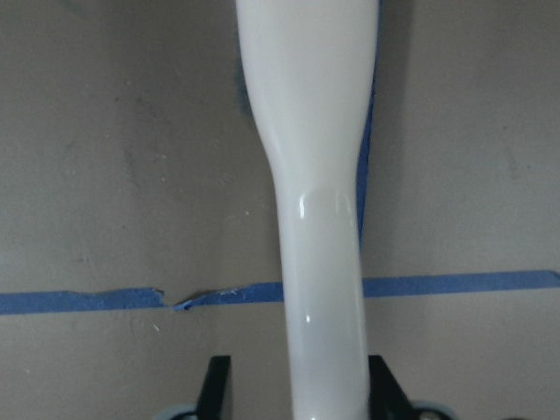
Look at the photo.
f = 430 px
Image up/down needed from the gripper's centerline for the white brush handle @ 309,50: up
